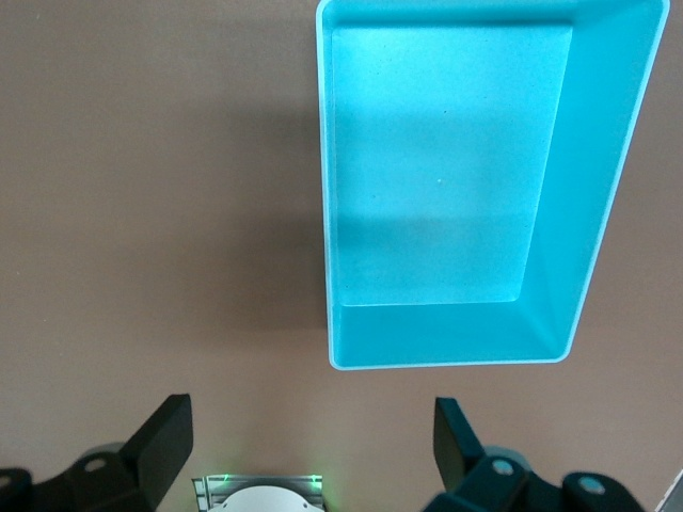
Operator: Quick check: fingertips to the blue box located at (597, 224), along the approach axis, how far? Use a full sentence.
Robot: The fingertips would come level with the blue box located at (597, 224) after a forward move of 197 mm.
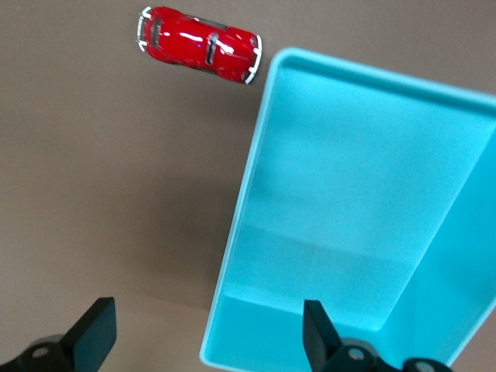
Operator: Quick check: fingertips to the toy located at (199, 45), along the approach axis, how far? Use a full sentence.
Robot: The fingertips would come level with the toy located at (199, 45) after a forward move of 138 mm.
